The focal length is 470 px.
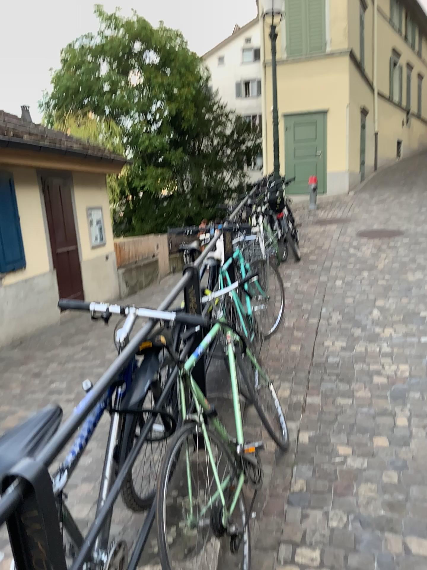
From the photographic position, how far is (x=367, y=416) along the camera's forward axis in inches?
107

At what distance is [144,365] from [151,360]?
50 mm

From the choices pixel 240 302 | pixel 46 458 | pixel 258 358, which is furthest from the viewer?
pixel 258 358

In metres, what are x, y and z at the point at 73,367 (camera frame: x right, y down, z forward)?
(-1.47, 0.88, 4.94)

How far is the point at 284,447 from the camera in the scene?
2480 mm

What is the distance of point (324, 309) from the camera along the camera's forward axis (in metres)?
4.49

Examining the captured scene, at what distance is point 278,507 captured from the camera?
2109 mm

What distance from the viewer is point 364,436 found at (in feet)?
8.36

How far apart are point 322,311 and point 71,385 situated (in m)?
2.45

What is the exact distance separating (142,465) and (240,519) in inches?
19.1

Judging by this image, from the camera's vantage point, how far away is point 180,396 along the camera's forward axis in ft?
6.94

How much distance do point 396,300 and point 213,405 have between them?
2489 millimetres

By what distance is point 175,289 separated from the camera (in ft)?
6.63

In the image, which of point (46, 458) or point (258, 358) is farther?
point (258, 358)

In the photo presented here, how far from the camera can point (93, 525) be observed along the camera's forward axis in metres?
1.26

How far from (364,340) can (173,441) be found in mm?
2444

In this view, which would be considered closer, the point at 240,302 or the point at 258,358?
the point at 240,302

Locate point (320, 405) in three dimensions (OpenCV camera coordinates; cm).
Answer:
(65, 74, 289)

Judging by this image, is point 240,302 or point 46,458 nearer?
point 46,458

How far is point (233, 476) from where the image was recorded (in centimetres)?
211

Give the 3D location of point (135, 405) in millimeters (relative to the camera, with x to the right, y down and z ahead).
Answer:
(-280, 433, 1682)

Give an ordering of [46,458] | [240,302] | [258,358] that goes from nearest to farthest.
[46,458] → [240,302] → [258,358]

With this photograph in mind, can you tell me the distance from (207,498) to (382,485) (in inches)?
32.1
